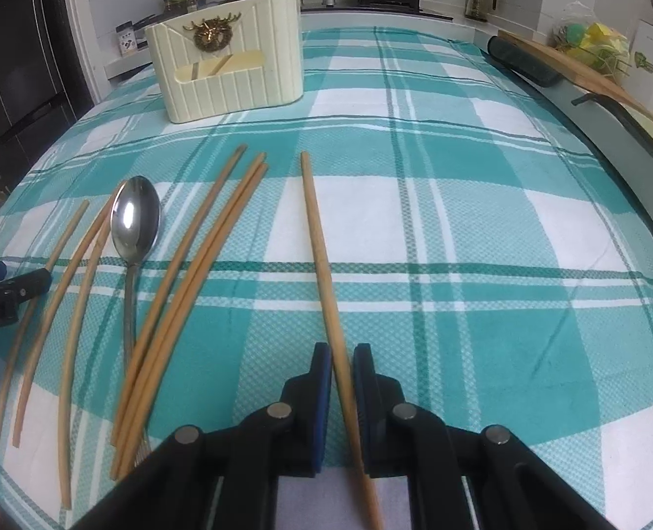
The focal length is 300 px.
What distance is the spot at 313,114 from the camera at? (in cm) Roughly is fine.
26 centimeters
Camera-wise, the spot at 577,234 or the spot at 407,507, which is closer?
the spot at 407,507
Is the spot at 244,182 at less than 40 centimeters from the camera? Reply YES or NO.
YES
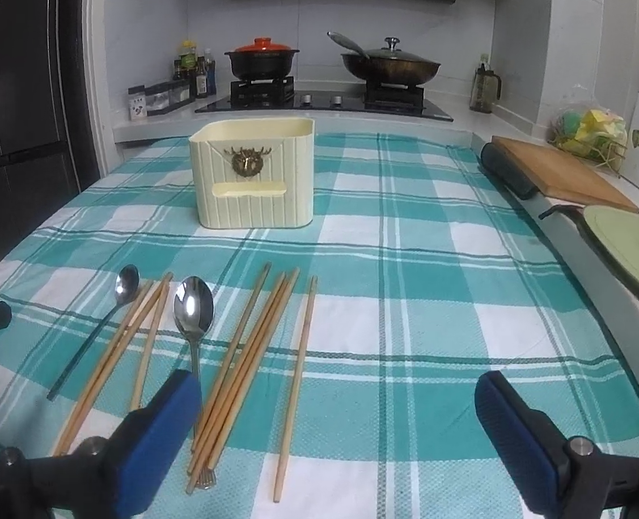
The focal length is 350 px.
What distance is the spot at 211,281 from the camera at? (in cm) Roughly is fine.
36 centimeters
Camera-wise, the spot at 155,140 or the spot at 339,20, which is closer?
the spot at 155,140
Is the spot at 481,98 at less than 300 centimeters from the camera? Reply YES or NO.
YES
